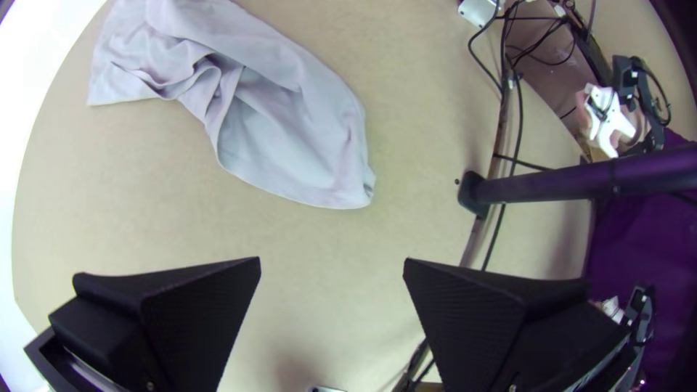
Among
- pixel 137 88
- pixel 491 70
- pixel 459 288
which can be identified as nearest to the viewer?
pixel 459 288

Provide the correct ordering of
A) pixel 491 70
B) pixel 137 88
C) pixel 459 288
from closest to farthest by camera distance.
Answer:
pixel 459 288 < pixel 137 88 < pixel 491 70

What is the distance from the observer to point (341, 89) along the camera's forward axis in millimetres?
258

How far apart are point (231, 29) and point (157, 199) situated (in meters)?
0.224

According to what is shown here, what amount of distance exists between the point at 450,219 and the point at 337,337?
185 millimetres

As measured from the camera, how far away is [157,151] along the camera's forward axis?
0.744 feet

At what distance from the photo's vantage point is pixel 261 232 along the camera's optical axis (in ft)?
0.790

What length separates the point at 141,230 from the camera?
0.220m

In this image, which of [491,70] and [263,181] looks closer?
[263,181]

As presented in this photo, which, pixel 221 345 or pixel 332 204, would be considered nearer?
pixel 221 345

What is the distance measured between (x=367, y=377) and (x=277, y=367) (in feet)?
0.353

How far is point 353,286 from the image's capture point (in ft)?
0.821

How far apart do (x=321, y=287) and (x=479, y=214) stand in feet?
0.676

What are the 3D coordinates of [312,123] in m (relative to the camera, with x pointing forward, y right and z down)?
(0.253, -0.021, -0.078)

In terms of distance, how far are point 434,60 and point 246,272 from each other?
333mm

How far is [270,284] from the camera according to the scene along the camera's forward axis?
0.239 m

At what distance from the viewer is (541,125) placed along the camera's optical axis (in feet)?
1.016

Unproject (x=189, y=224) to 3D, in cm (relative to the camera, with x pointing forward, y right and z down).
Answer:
(23.0, -14.8, 2.7)

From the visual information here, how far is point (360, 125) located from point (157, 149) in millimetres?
229

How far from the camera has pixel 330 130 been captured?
254 millimetres

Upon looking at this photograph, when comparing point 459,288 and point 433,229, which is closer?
point 459,288

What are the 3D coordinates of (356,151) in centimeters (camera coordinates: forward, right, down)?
(25.7, 2.4, -5.0)

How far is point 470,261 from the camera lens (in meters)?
0.272
